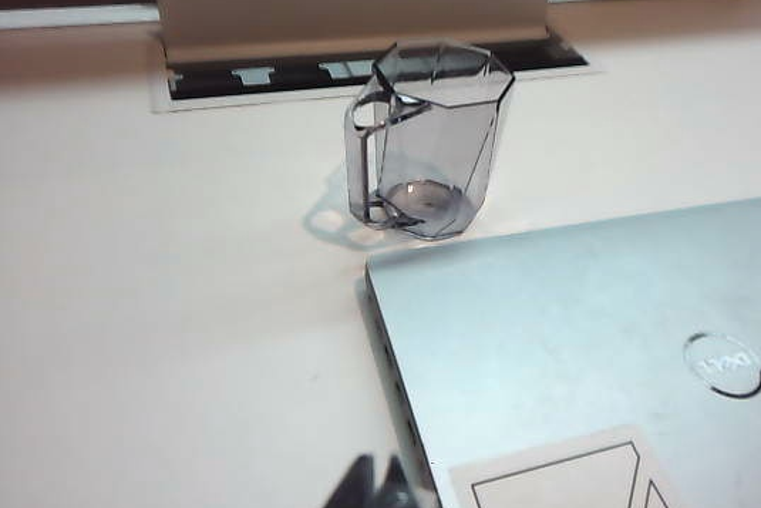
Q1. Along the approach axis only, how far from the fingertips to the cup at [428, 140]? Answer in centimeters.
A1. 27 centimeters ahead.

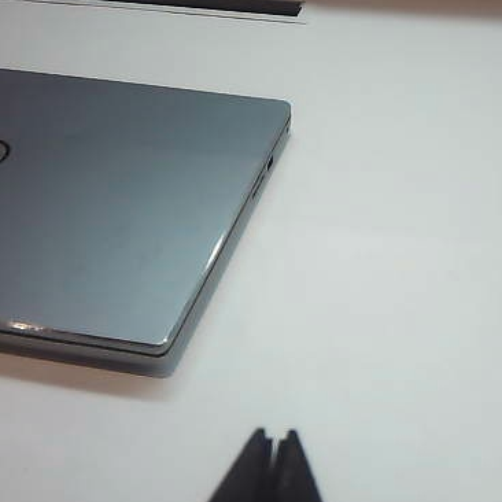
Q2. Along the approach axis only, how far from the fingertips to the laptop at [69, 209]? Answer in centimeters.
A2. 21 centimeters ahead.

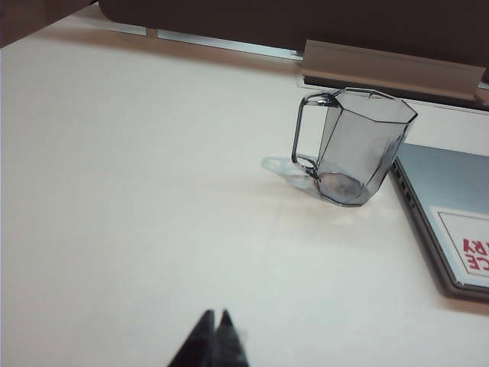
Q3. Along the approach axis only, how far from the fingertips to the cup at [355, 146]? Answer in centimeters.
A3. 23 centimeters ahead.

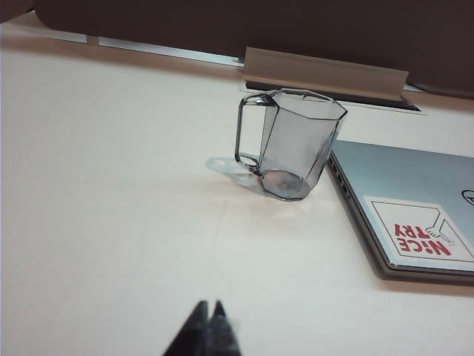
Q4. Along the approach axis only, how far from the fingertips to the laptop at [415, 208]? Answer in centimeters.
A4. 24 centimeters ahead.

